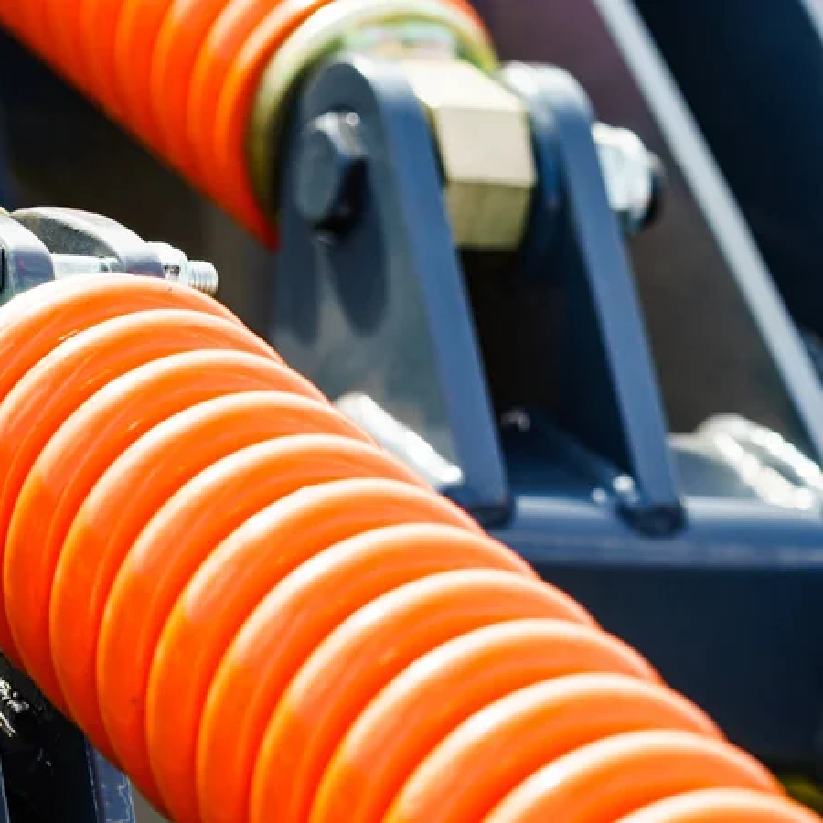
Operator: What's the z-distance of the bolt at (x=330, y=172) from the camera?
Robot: 85.4 centimeters
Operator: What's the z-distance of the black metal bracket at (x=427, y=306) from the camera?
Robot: 82.2 centimeters
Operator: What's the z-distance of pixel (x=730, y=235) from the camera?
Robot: 95.1 centimeters
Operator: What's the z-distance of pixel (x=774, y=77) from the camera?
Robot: 106.7 centimeters
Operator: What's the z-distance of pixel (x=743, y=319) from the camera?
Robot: 93.5 centimeters
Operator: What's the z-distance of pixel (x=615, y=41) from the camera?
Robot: 100.3 centimeters
